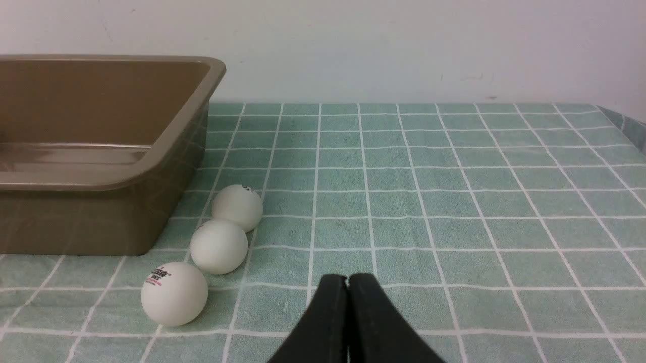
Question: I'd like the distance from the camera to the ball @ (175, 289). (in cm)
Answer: 28.3 cm

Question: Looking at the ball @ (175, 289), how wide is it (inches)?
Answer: 1.6 in

